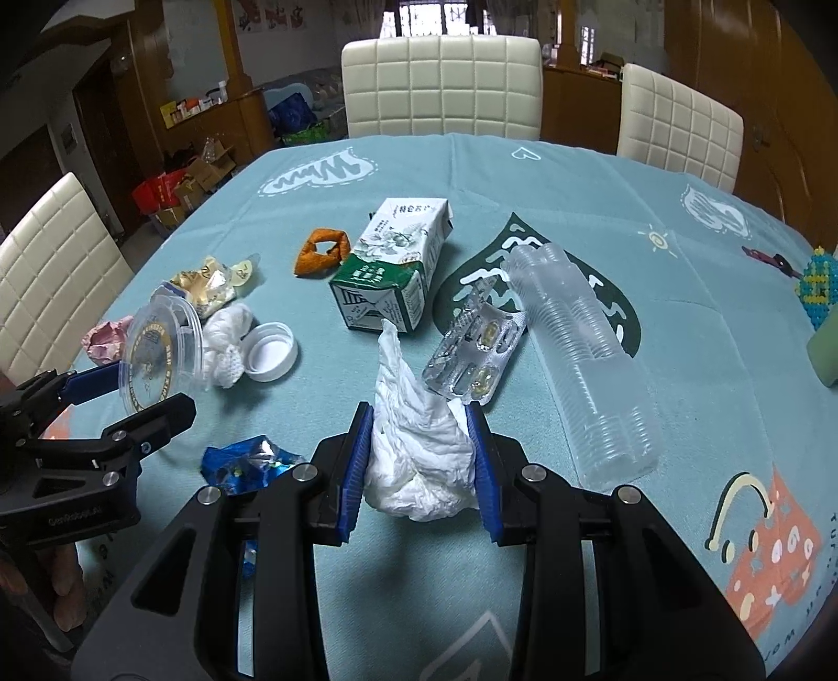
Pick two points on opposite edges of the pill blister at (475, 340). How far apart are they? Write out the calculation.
Real span ≈ 3.7 cm
Edges: (450, 326), (508, 359)
Span in the image = √((508 − 450)² + (359 − 326)²) = 67 px
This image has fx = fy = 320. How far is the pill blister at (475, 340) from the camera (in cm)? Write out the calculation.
Depth = focal length × real span ÷ span in the image = 320 × 3.7 ÷ 67 = 17.7 cm
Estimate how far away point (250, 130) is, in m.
1.637
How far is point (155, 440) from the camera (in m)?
0.098
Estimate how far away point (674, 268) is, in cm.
22.9
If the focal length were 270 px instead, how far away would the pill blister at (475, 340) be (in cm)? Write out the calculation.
Depth = focal length × real span ÷ span in the image = 270 × 3.7 ÷ 67 = 14.9 cm
